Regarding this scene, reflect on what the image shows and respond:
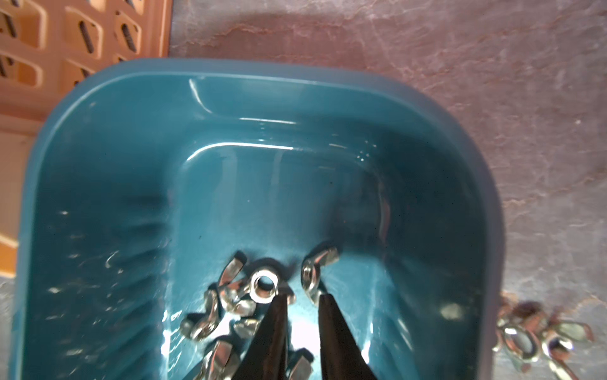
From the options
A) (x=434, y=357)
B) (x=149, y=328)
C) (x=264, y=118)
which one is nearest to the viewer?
(x=434, y=357)

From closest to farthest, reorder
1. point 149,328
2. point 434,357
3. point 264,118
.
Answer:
point 434,357
point 264,118
point 149,328

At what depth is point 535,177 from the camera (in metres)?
0.12

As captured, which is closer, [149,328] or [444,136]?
[444,136]

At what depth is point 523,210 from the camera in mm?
120

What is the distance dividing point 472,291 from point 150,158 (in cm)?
15.1

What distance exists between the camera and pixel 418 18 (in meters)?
0.12

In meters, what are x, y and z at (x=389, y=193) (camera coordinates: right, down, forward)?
(0.052, 0.004, 0.123)

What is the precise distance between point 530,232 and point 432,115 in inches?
4.59

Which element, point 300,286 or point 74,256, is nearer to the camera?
point 74,256

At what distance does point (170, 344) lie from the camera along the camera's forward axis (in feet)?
0.46

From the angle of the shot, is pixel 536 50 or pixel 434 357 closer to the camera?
pixel 434 357

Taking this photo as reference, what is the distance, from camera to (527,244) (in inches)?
4.75

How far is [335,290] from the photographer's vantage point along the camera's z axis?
0.13m

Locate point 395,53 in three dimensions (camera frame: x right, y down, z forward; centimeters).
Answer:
(5.6, -7.3, 12.5)

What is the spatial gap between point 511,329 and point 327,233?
0.12m

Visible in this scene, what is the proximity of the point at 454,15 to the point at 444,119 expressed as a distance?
0.10 m

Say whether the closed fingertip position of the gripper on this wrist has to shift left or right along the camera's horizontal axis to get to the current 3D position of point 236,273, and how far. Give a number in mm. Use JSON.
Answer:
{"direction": "left", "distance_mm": 40}

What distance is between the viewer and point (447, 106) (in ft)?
0.40

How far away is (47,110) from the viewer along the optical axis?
0.08 meters

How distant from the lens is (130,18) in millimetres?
113

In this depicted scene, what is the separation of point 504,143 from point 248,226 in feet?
0.51

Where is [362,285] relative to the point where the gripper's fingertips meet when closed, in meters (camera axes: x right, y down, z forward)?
(0.037, 0.004, 0.033)

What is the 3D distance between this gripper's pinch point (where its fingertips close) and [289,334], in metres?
0.05

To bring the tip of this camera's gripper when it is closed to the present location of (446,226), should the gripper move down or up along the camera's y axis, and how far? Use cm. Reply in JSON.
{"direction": "up", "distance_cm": 3.7}

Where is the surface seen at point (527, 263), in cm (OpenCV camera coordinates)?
(13.0, 4.1, 12.1)

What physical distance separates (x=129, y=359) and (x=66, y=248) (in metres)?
0.08
